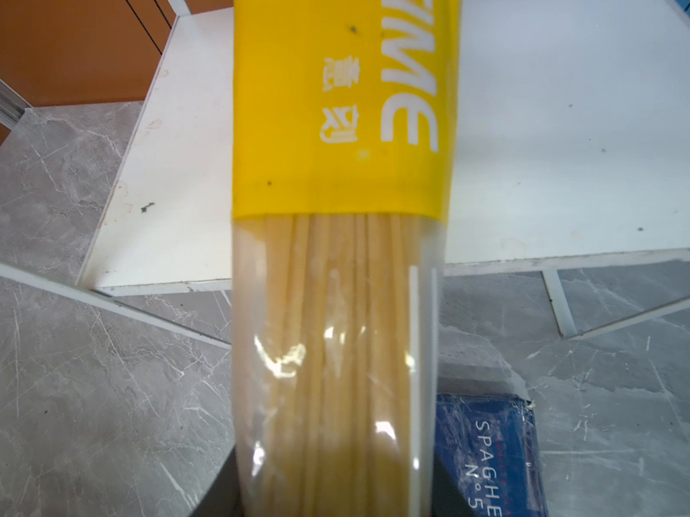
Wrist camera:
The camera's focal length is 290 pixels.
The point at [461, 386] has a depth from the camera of 240 mm.
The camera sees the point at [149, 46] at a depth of 396 mm.
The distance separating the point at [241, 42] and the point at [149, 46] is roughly 465 mm.
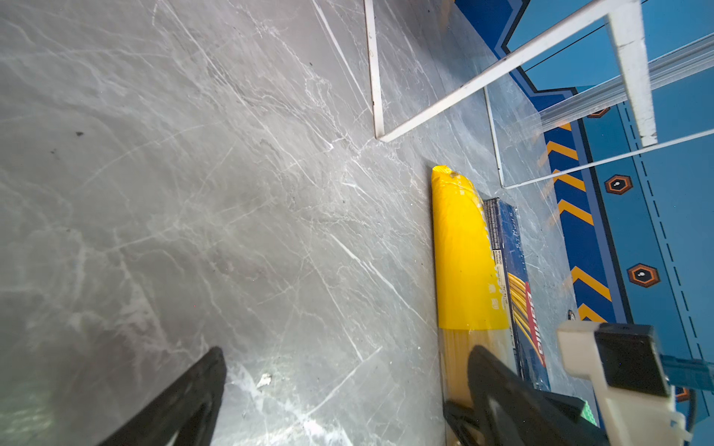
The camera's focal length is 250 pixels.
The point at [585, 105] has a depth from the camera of 646 mm.
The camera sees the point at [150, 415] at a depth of 63 mm.
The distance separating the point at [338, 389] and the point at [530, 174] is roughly 560 mm.
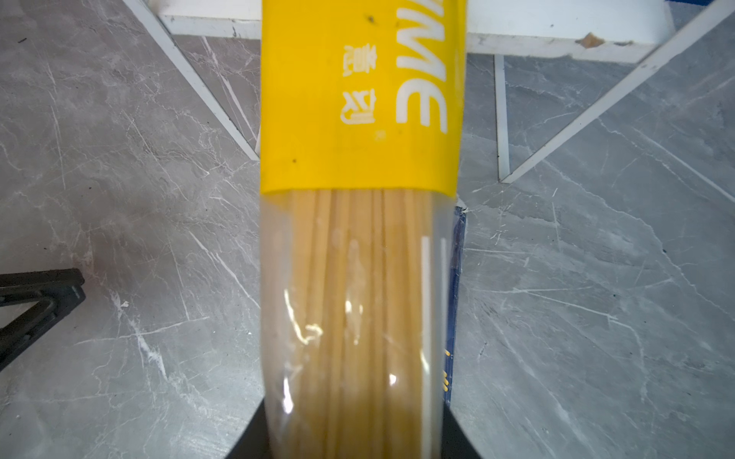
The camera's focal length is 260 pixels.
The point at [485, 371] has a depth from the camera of 244 mm.
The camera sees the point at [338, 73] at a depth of 71 mm.
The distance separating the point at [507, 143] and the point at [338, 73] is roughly 294 mm.
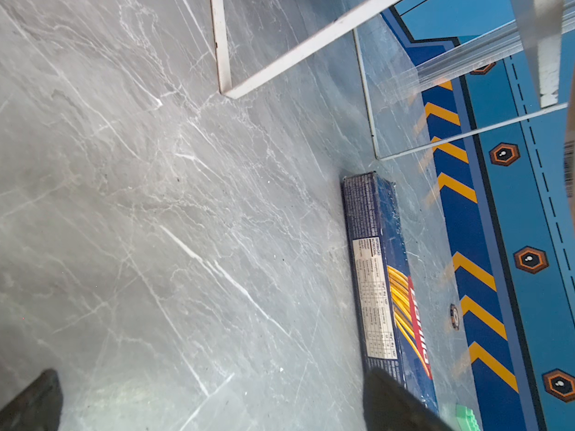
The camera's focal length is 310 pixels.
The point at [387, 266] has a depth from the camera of 305 mm.
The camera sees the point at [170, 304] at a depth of 149 mm.
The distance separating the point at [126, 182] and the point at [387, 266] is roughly 239 mm.
